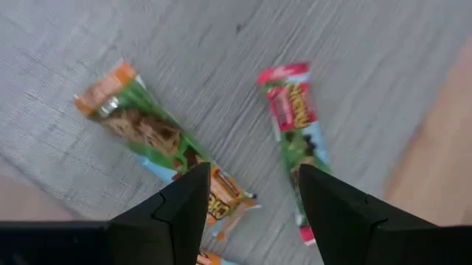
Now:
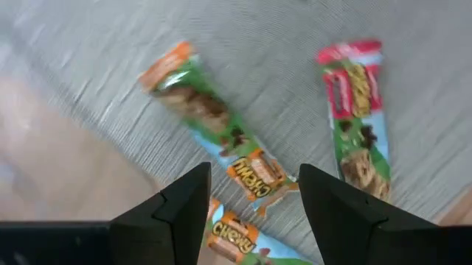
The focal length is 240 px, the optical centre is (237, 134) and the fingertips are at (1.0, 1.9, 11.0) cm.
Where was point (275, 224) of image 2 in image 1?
[235, 249]
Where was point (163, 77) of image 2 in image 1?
[103, 100]
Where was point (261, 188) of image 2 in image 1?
[220, 208]
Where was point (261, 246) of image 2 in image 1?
out of view
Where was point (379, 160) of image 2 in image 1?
[321, 165]
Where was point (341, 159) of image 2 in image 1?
[290, 169]
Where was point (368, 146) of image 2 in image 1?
[311, 153]
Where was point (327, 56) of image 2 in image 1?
[266, 77]
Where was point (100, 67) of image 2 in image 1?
[19, 90]
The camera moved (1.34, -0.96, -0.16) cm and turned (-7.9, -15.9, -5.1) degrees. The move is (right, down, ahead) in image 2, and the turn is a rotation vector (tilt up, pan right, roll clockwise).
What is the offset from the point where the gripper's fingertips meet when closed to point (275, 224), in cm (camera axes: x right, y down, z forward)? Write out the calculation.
Match in image 1: (235, 249)
Lens distortion: small
With the camera's turn undone = (235, 249) rotated by (7.9, 15.9, 5.1) degrees = (293, 216)
Disparity in x = 293 − 275 = 18 px
Pixels from centre = 293 − 237 = 56 px
Depth = (focal length × move right − pixels from centre × move ahead) / disparity = (240 × 1.34 − 56 × (-0.16)) / 18 = (321.6 − (-8.96)) / 18 = 330.56 / 18 = 18.4 cm
Right of the camera = (x − centre x) × depth / focal length = (275 − 237) × 18.4 / 240 = 2.9 cm
Down from the camera = (y − centre y) × depth / focal length = (224 − 134) × 18.4 / 240 = 6.9 cm
From the fingertips = (right, down, depth) − fingertips = (2.9, 6.9, 18.4) − (1.0, 1.9, 11.0) = (1.9, 5.0, 7.4) cm
Is that point where the fingertips would close? no
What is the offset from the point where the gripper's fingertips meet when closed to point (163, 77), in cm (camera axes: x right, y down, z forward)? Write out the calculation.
Match in image 1: (103, 100)
Lens distortion: small
With the camera's turn undone = (103, 100) rotated by (7.9, 15.9, 5.1) degrees = (182, 62)
Disparity in x = 182 − 163 = 19 px
Pixels from centre = 182 − 237 = -55 px
Depth = (focal length × move right − pixels from centre × move ahead) / disparity = (240 × 1.34 − (-55) × (-0.16)) / 19 = (321.6 − 8.8) / 19 = 312.8 / 19 = 16.5 cm
Right of the camera = (x − centre x) × depth / focal length = (163 − 237) × 16.5 / 240 = -5.1 cm
Down from the camera = (y − centre y) × depth / focal length = (77 − 134) × 16.5 / 240 = -3.9 cm
From the fingertips = (right, down, depth) − fingertips = (-5.1, -3.9, 16.5) − (1.0, 1.9, 11.0) = (-6.1, -5.8, 5.5) cm
Is that point where the fingertips would close? no
